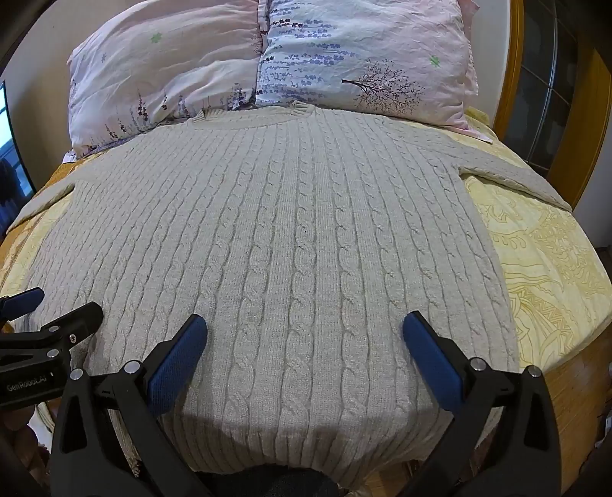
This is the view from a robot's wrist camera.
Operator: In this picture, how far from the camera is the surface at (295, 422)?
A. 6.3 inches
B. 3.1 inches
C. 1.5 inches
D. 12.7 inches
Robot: B. 3.1 inches
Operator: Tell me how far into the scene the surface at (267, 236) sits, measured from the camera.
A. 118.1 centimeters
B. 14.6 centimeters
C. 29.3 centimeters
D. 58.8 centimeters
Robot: B. 14.6 centimeters
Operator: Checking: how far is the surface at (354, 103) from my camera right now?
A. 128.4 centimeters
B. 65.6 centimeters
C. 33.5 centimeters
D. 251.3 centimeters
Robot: C. 33.5 centimeters
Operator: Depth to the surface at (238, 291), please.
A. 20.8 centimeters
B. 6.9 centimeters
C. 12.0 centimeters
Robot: C. 12.0 centimeters
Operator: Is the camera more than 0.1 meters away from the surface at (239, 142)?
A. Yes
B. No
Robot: A. Yes
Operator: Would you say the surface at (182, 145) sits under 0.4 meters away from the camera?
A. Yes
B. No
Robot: A. Yes
